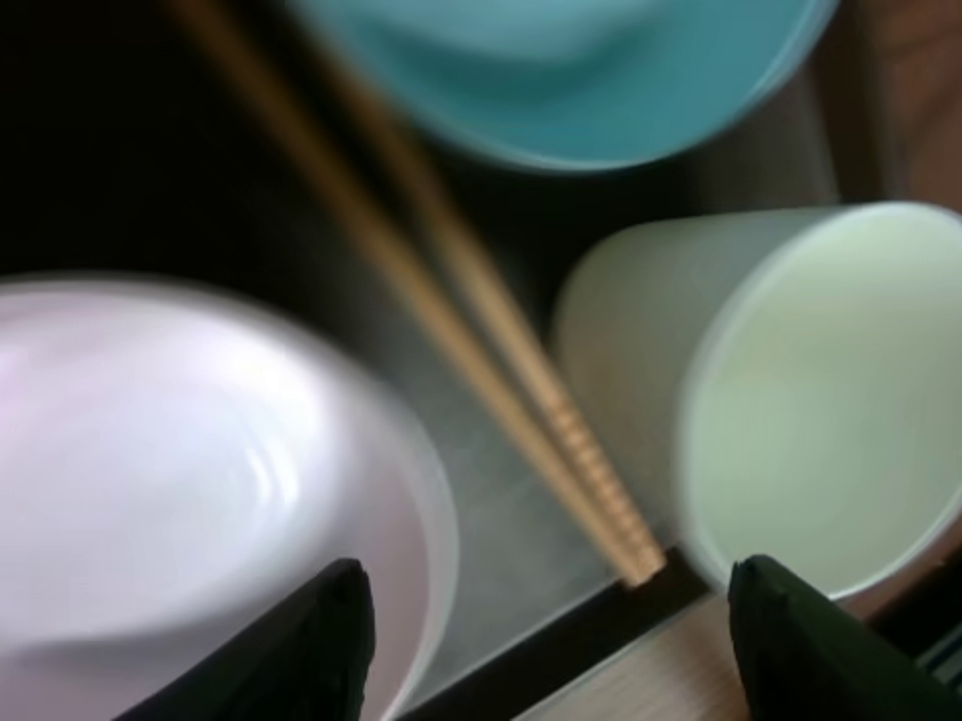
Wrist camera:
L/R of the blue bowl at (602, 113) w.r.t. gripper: right
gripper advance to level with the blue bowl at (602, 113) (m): 0.08
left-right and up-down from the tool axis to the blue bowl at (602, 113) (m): 0.01 right / 0.06 up
